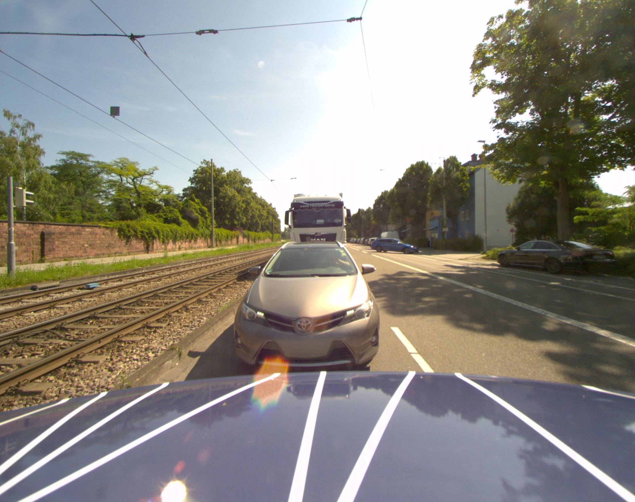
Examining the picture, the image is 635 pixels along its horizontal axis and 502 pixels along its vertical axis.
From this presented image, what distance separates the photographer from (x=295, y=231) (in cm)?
1132

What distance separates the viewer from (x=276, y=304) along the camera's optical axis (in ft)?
10.2

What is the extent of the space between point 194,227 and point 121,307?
25950mm

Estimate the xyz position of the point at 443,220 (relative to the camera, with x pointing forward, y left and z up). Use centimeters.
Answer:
(3065, -1494, 362)

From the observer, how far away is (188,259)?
1718 centimetres

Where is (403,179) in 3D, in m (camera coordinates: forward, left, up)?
(41.39, -13.90, 11.56)

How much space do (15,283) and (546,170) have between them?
2291 centimetres

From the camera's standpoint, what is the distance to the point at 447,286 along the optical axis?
27.4ft

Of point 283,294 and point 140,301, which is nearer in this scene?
point 283,294

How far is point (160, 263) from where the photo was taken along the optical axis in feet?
47.5

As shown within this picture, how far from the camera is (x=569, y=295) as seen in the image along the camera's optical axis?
7.18 m

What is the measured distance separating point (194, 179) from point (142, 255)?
39075mm

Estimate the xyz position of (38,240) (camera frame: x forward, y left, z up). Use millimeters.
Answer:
(13615, 14106, 567)

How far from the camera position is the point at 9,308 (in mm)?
6760

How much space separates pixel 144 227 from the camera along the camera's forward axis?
21.0 meters

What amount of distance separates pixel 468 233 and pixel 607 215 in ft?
58.9

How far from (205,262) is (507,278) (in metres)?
16.3

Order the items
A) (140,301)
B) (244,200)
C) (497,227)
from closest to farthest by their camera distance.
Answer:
(140,301) < (497,227) < (244,200)

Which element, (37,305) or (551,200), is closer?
(37,305)

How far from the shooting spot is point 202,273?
41.7ft

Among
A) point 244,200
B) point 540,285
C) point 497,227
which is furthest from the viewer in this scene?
point 244,200

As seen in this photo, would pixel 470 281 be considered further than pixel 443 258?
No

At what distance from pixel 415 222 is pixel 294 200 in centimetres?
3705
